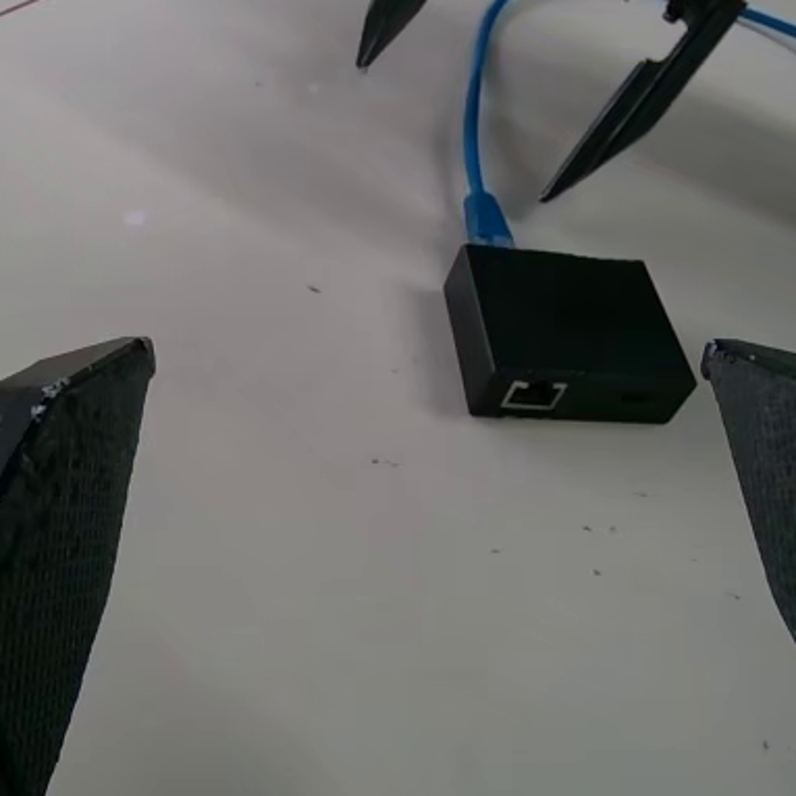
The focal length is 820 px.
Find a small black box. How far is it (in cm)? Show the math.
Pixel: (564, 335)
Edge pixels: (452, 329), (678, 339)
Size in the image = √((678 - 452)² + (339 - 329)²) = 226 px
True size ≈ 5.9 cm
Distance from the camera = focal length × true size / size in the image = 820 × 5.9 / 226 = 21.4 cm
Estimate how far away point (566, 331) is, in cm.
20.8
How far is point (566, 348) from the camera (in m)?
0.20
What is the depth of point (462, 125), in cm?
29.0
